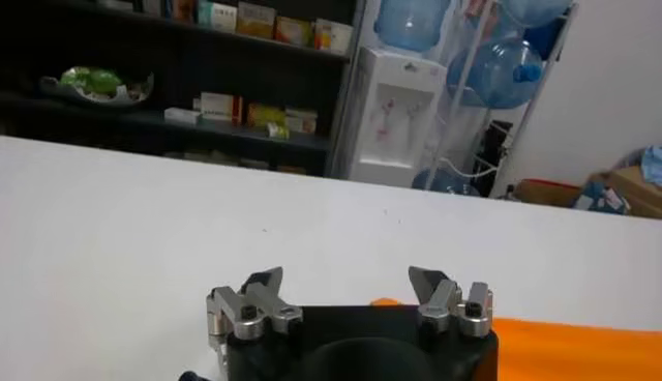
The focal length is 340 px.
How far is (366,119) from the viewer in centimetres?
135.0

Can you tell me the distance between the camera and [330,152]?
1.469 metres

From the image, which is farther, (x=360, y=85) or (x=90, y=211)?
(x=360, y=85)

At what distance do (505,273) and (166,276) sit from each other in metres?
0.280

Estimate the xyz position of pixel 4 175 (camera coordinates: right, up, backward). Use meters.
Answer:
(-0.285, 0.015, -0.293)

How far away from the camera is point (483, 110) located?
1.781m

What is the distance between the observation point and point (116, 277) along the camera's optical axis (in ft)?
0.726

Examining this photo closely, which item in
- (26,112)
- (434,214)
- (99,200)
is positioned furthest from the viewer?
(26,112)

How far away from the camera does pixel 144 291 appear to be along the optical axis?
0.707ft

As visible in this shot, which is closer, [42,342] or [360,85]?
[42,342]

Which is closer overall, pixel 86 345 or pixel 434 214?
pixel 86 345

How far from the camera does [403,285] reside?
26.7 cm

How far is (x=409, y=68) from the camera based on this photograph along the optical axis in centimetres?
126.5

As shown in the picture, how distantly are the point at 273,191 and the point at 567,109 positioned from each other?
2.055m

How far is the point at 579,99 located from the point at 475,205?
6.213 ft

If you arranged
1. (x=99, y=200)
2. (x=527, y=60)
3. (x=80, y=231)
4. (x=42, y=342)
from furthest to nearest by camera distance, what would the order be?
(x=527, y=60) > (x=99, y=200) > (x=80, y=231) > (x=42, y=342)

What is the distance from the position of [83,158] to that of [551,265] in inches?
18.90

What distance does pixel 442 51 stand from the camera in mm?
1595

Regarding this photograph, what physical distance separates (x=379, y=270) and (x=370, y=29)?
140.9cm

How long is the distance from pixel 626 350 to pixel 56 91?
1733 mm

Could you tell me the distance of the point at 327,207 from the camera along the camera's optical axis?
1.139 ft

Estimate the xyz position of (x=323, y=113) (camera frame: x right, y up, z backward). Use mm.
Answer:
(-48, 390, -1677)

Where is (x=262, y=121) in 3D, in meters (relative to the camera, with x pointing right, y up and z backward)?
(-0.325, 0.325, -1.559)
